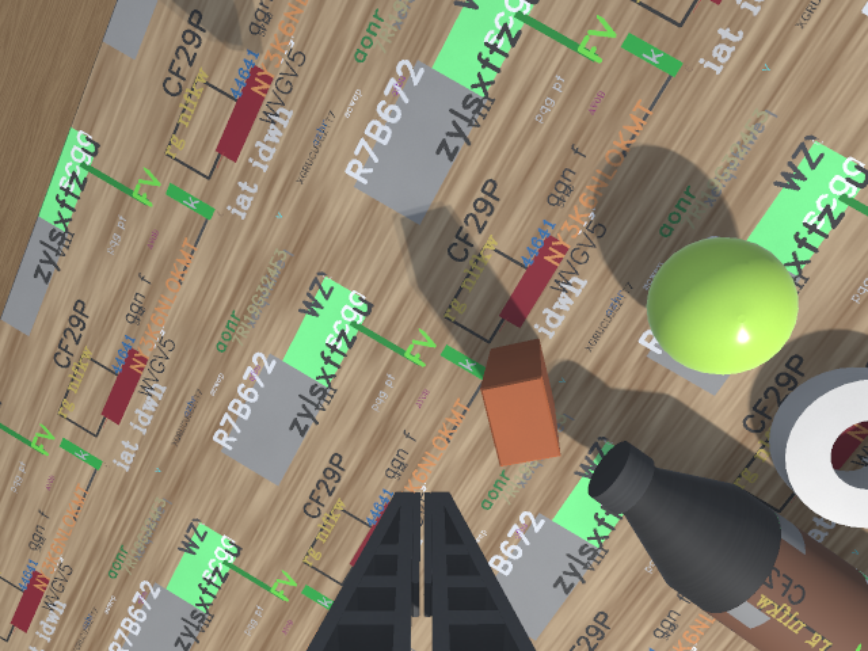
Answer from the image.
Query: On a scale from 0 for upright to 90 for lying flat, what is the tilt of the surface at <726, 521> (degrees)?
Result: 44
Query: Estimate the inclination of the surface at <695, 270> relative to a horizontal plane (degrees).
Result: 53
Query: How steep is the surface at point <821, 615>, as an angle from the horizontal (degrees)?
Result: 18
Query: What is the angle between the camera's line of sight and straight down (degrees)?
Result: 14
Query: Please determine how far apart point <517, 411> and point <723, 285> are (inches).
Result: 3.6
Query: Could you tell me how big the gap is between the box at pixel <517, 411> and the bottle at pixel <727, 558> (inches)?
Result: 1.3
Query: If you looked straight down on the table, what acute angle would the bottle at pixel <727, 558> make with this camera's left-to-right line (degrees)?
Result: 34
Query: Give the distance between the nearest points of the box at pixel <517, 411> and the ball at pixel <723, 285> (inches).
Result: 1.9
